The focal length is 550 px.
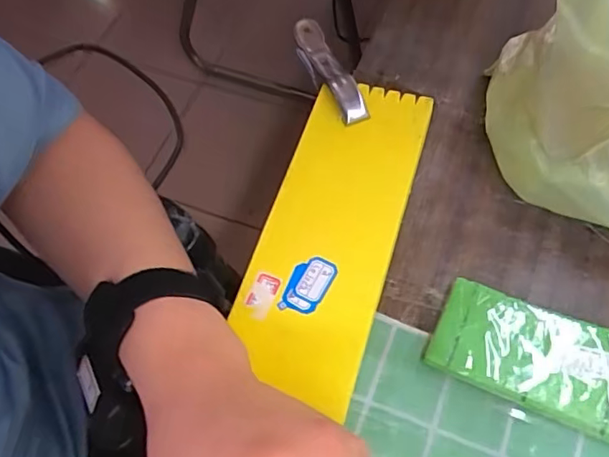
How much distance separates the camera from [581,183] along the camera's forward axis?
11.50 inches

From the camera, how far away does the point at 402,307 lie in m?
0.33

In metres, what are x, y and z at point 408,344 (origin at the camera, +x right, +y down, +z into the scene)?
(0.061, 0.068, 0.315)

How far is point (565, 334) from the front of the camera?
29.5 centimetres

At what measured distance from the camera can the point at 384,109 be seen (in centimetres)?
37.6

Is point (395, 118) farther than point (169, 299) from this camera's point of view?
Yes

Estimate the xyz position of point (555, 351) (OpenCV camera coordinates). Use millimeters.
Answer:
(139, 68, 293)

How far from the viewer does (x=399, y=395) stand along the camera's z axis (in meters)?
0.30

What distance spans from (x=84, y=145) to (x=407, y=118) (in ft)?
0.69

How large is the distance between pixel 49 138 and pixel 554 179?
29.6cm

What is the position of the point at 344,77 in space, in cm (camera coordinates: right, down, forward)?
(2.9, -10.7, 38.4)

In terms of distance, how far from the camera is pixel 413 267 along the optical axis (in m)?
0.34

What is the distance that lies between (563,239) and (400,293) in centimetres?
11.1

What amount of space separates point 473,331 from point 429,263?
0.05 meters

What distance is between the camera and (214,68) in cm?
131.3

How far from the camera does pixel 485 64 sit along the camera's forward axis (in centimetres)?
38.9

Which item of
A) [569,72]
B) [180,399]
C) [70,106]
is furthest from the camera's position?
[70,106]

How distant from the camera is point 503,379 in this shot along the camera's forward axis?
0.957ft

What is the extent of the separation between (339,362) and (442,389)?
0.195 ft

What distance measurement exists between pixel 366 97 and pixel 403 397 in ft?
0.67

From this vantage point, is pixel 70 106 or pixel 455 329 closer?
pixel 455 329

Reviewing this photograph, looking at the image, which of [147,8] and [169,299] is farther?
[147,8]

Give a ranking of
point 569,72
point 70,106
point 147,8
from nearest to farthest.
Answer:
point 569,72, point 70,106, point 147,8
